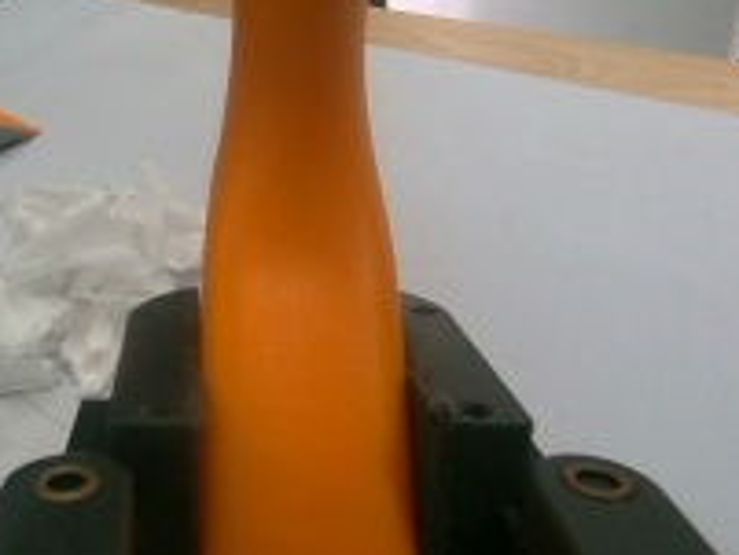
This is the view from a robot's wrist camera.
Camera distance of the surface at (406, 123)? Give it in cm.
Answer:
40.6 cm
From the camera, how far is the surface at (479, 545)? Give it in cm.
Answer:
7.8 cm
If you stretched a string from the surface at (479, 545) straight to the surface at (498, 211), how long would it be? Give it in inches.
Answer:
10.7 in
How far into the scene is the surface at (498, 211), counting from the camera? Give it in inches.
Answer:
13.5 in
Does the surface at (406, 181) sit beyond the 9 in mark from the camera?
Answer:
Yes
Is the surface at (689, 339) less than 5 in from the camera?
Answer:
No
